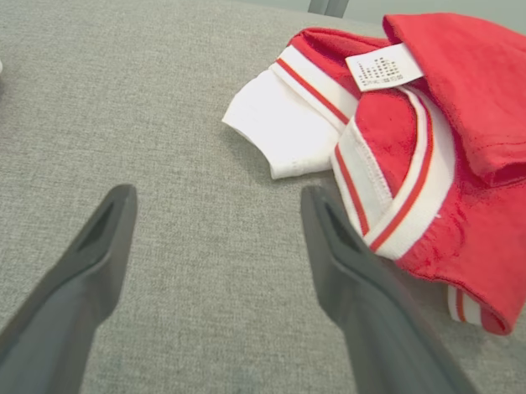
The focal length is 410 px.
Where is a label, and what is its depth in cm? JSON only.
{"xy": [383, 68], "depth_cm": 20.8}
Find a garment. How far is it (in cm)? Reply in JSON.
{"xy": [461, 152], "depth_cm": 18.2}
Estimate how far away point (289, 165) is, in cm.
20.9
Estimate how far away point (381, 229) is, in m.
0.179
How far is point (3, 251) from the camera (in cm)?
16.8
